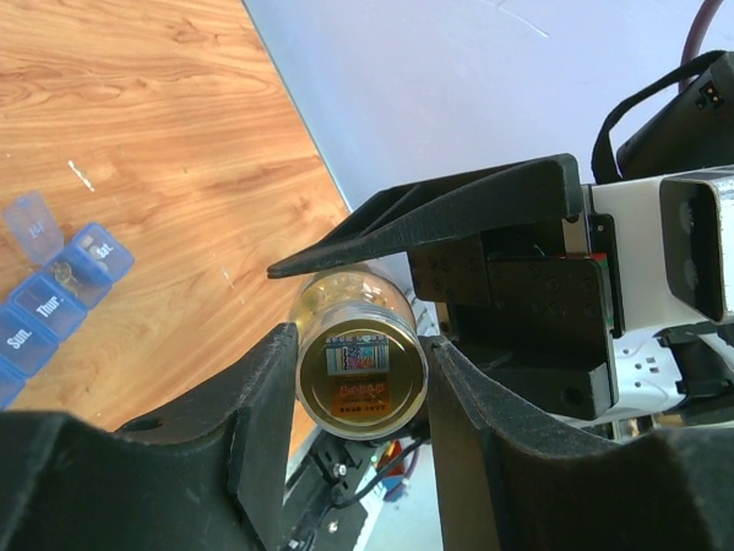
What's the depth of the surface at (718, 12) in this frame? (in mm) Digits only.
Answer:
545
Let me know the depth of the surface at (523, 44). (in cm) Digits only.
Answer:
63.5
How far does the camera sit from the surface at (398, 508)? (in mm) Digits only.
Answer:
550
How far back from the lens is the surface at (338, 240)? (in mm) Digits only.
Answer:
209
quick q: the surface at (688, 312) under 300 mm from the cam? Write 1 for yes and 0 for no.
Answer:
1
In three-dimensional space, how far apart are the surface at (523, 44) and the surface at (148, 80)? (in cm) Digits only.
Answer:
46.9
